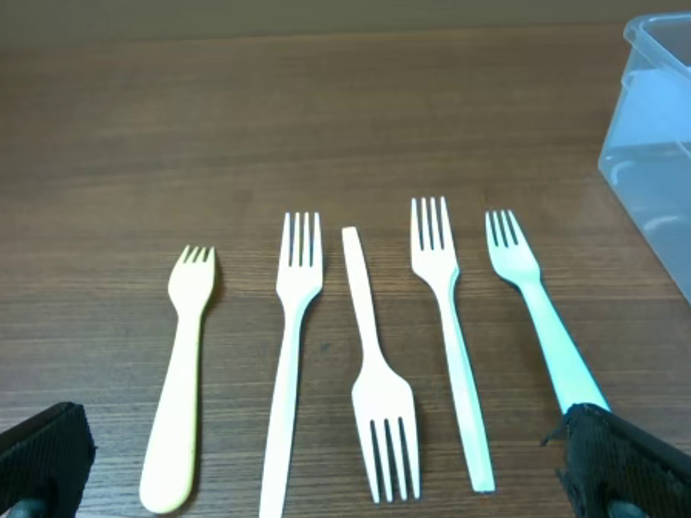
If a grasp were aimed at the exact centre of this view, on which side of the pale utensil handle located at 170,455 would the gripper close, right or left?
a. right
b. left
a
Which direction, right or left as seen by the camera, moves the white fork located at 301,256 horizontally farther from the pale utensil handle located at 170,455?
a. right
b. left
a
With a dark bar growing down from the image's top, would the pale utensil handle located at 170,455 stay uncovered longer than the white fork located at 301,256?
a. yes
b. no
a
